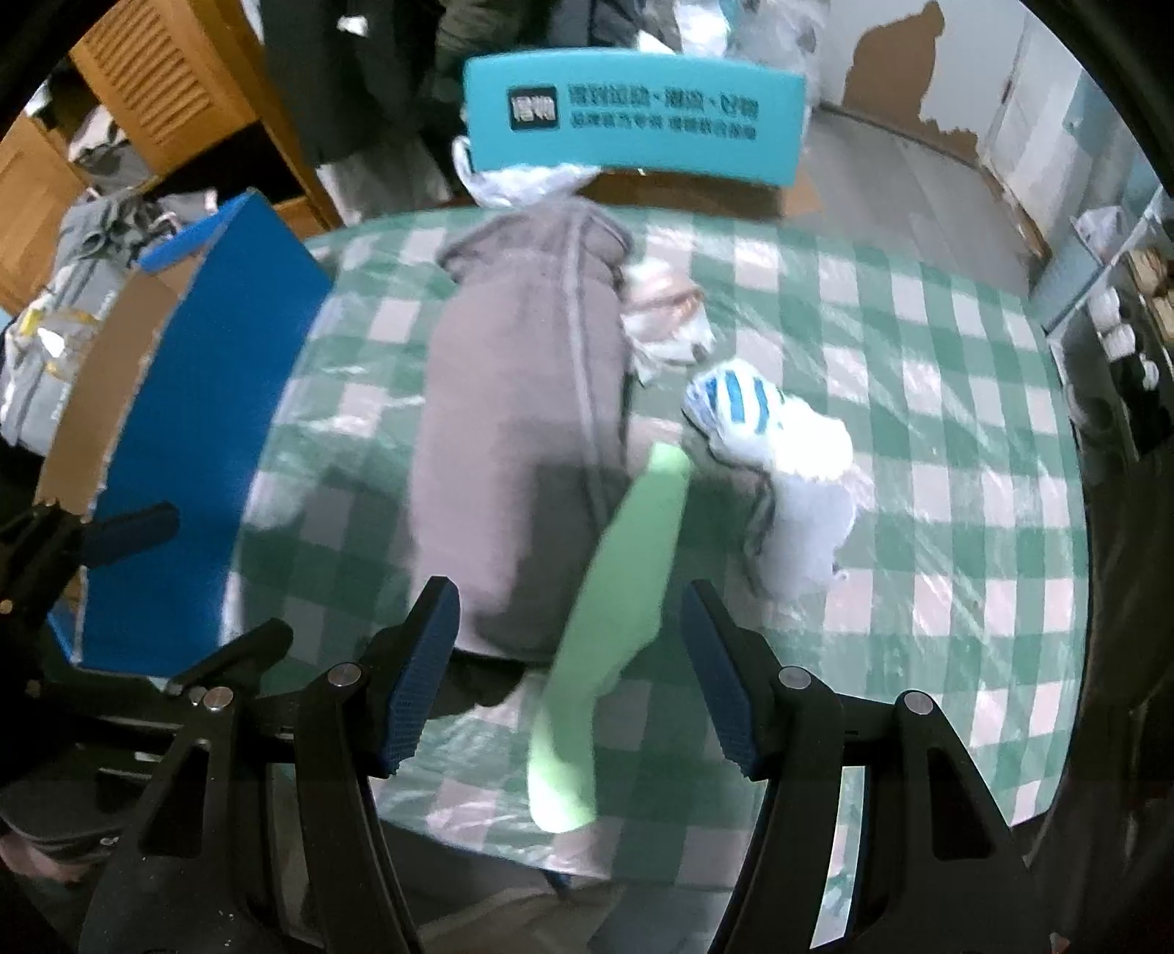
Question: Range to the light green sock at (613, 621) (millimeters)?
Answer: Looks like 177 millimeters.

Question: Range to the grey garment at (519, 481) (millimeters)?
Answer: Looks like 182 millimeters.

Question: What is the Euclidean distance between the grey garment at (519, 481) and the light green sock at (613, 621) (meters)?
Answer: About 0.069 meters.

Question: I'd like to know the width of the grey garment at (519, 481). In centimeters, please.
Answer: Looks like 8.9 centimeters.

